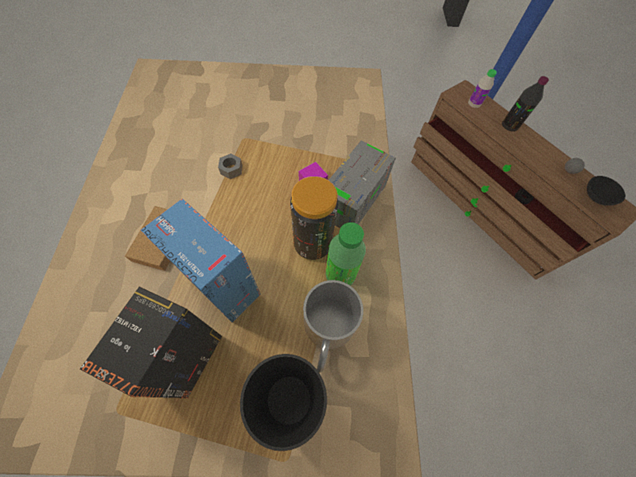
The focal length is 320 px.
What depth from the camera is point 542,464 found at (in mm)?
1146

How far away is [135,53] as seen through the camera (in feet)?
6.858

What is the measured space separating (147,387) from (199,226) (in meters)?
0.171

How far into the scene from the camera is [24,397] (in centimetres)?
42.6

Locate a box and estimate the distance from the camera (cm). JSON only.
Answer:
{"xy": [360, 182], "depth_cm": 50.3}

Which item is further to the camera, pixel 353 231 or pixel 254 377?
pixel 353 231

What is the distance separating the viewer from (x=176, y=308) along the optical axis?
329 millimetres

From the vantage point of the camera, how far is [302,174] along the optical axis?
55.9 cm

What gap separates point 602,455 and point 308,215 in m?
1.523

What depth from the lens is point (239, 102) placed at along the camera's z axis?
68.6 cm

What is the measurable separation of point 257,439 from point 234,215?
13.83 inches

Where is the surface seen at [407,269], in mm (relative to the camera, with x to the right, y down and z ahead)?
(408, 140, 1468)

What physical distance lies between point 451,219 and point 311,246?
131.1cm

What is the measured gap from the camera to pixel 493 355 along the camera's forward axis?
130.8 centimetres

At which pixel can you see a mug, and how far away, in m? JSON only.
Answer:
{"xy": [331, 316], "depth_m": 0.483}

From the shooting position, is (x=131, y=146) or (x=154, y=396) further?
(x=131, y=146)

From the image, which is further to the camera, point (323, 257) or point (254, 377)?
point (323, 257)

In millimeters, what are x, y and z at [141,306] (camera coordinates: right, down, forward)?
(-180, 69, 328)

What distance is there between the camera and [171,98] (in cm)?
68.6
